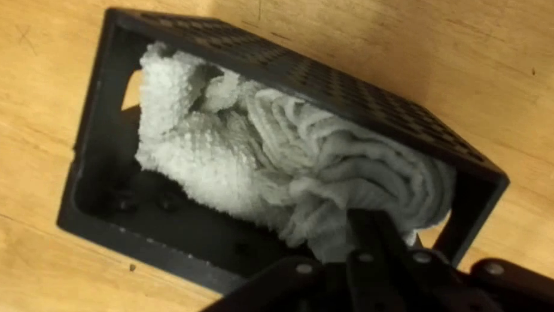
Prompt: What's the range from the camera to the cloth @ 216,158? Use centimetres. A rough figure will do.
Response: Around 19 cm.

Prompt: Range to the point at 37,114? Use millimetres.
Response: Depth: 293 mm.

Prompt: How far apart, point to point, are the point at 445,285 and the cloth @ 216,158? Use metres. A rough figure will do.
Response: I'd say 0.11 m.

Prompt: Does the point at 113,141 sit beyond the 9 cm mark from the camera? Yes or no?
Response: yes

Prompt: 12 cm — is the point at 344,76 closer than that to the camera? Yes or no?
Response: no

